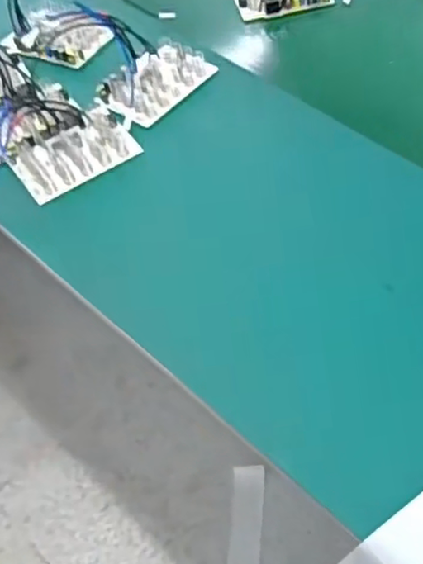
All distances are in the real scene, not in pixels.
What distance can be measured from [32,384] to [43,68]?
32.78 inches

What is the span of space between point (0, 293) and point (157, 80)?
1.019 metres

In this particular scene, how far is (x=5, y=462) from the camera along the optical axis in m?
1.327

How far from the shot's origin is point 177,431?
1.268 metres

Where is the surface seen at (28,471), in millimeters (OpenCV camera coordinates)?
(-401, 425, 1293)

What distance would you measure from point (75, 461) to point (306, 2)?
0.973m

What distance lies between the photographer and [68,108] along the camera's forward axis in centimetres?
73.2

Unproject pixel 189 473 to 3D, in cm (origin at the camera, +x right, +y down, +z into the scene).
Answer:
(-4.9, 41.4, 121.5)

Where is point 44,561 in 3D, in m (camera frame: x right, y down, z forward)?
(-0.340, 0.567, 1.146)

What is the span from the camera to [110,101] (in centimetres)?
75.5

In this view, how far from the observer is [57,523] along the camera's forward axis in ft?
3.928

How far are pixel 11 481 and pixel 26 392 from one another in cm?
22.0

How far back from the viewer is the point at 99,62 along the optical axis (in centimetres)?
82.0

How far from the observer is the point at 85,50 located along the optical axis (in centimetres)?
82.8

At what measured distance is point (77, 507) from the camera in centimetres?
121.9

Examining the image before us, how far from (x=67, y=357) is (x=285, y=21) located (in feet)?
2.909

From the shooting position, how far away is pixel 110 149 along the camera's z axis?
705 mm
